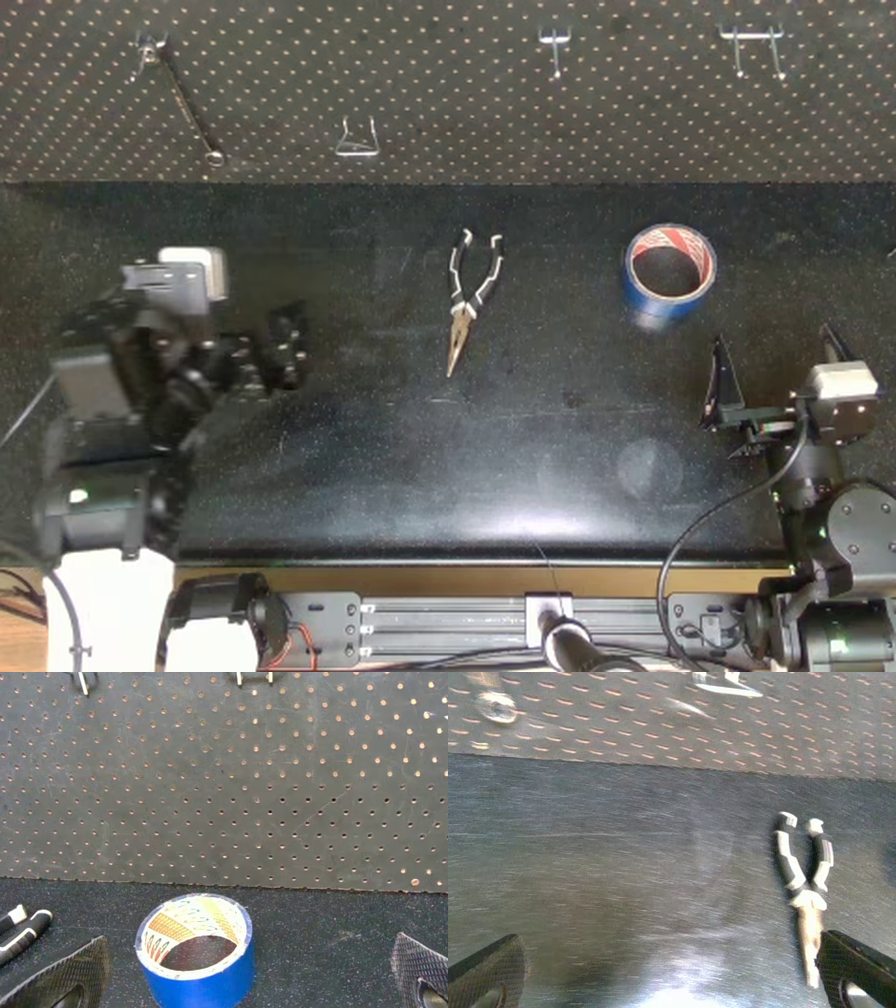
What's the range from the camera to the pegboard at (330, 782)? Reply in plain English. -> About 30.2 centimetres from the camera.
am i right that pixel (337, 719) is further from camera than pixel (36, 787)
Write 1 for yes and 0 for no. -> 0
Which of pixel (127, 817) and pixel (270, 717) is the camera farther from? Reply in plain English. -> Pixel (127, 817) is more distant.
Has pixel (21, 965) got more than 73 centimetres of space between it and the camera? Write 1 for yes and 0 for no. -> 0
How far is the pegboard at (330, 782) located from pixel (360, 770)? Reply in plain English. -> Around 3.0 centimetres, point to point.
